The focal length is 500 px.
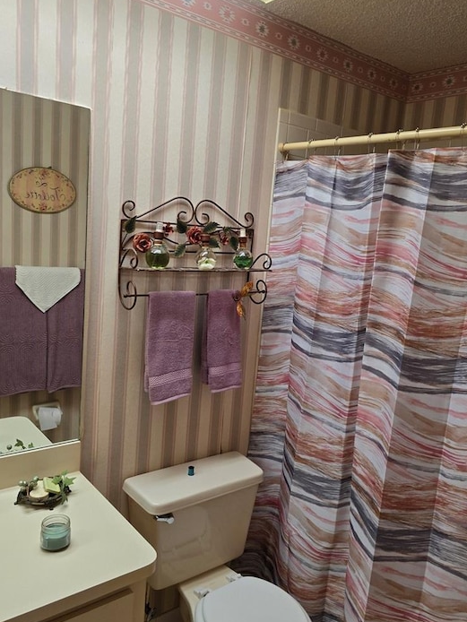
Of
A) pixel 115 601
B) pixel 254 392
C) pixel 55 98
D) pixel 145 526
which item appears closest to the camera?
pixel 115 601

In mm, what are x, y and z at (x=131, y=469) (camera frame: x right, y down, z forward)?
(-380, 589, 1862)

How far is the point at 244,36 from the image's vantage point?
1.85 m

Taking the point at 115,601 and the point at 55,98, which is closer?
the point at 115,601

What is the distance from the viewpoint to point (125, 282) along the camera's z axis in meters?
1.73

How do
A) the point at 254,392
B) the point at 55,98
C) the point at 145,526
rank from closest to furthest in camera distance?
1. the point at 55,98
2. the point at 145,526
3. the point at 254,392

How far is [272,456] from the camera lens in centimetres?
216

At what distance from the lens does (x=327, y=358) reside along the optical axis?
1869mm

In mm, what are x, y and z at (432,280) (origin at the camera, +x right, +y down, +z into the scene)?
(615, -95, 1531)

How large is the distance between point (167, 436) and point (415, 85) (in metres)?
2.05

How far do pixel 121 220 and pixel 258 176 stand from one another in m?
0.62

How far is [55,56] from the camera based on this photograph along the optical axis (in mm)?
1478

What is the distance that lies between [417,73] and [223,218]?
1325 mm

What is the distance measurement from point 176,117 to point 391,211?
80cm

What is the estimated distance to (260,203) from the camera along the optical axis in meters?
2.04

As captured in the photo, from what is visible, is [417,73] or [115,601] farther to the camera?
[417,73]

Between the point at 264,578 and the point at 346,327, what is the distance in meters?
1.24

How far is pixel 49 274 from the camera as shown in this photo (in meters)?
1.57

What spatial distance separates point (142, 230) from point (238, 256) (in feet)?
1.24

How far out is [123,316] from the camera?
1.75 m

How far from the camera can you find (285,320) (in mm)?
2072

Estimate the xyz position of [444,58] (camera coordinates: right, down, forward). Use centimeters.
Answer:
(94, -112, 221)

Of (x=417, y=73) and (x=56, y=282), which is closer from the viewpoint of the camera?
(x=56, y=282)
